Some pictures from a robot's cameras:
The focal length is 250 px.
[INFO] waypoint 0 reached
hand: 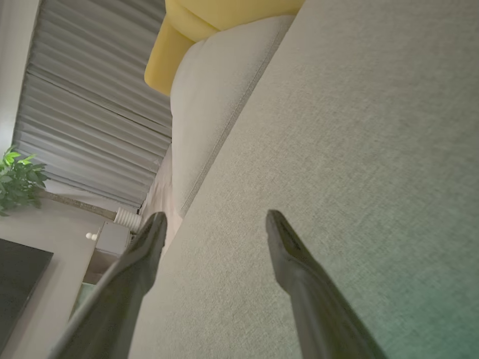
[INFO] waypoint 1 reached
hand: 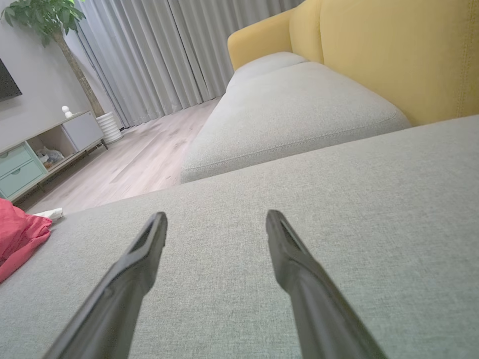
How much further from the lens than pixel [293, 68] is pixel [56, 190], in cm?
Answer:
around 73.3 cm
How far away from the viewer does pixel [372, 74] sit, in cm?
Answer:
around 81.0 cm
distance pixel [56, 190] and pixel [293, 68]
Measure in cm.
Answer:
around 217.4 cm
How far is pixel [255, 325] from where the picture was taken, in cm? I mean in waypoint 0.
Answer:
around 17.1 cm
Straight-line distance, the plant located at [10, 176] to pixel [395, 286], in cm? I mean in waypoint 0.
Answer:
around 360.2 cm
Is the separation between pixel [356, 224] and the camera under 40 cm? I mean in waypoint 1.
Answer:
yes
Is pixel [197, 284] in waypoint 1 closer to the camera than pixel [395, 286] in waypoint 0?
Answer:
no
